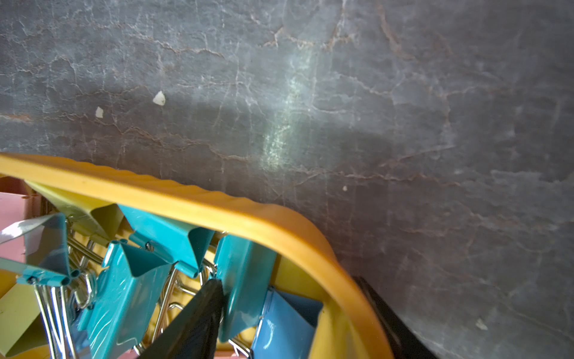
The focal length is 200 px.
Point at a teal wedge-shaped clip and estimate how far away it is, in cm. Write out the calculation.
Location: (114, 322)
Edge pixels: (96, 294), (150, 317)
Apparent span = sqrt((150 - 96)**2 + (317 - 294)**2) = 59 px
True span ~ 3.1 cm
Depth = focal length * true span / apparent span = 200 * 3.1 / 59 = 10.5 cm
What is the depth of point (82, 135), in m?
0.145
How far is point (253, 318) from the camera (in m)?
0.102
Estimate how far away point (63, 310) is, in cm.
11.0
